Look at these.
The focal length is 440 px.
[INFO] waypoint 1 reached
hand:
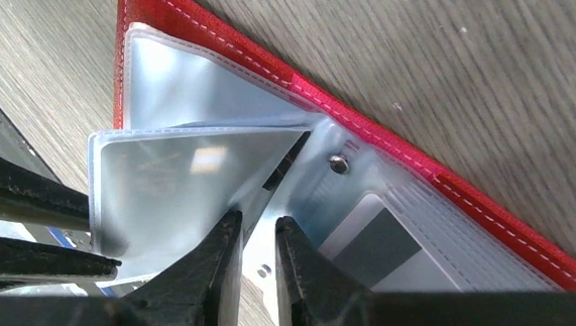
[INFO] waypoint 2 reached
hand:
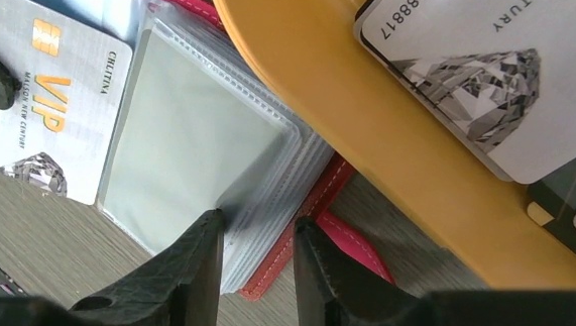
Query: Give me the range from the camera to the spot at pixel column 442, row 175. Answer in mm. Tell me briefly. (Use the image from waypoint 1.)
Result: Its depth is about 108 mm.
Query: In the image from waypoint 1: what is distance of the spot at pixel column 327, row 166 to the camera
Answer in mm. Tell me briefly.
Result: About 122 mm from the camera.
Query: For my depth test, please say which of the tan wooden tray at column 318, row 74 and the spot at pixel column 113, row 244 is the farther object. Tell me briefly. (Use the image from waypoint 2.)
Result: The spot at pixel column 113, row 244.
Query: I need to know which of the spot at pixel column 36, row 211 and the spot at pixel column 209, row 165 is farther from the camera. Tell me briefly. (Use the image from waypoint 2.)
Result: The spot at pixel column 36, row 211, it's more distant.
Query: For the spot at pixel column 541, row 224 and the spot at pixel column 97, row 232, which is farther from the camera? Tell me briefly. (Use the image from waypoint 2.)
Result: the spot at pixel column 97, row 232
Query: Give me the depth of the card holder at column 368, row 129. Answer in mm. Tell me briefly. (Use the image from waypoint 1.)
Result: Roughly 111 mm from the viewpoint.
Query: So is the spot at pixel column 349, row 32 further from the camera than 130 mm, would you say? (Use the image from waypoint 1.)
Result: No.
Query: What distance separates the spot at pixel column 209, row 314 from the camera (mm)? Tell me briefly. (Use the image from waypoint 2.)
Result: Close to 105 mm.
